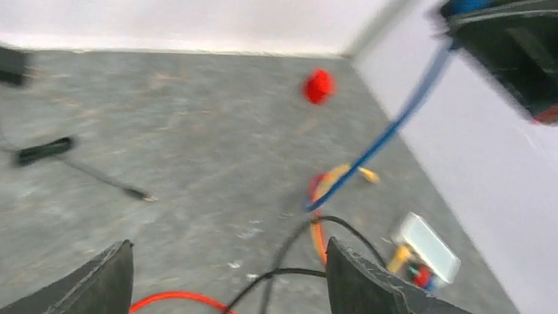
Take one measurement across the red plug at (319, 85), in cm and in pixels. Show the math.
Real span ~ 5.6 cm
Edge pixels: (306, 99), (329, 76)
Apparent span = sqrt((329 - 306)**2 + (99 - 76)**2) = 33 px
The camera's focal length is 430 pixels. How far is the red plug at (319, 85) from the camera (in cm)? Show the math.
Depth = focal length * real span / apparent span = 430 * 5.6 / 33 = 73.0 cm
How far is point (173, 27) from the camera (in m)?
0.61
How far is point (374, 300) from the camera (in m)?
0.10
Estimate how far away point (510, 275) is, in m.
0.78
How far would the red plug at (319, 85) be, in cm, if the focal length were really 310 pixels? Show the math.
Depth = focal length * real span / apparent span = 310 * 5.6 / 33 = 52.6 cm
